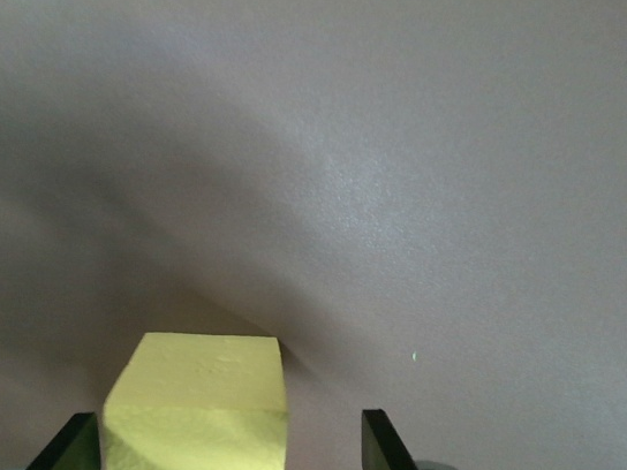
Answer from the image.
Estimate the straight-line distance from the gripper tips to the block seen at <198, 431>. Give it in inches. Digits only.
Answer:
1.2
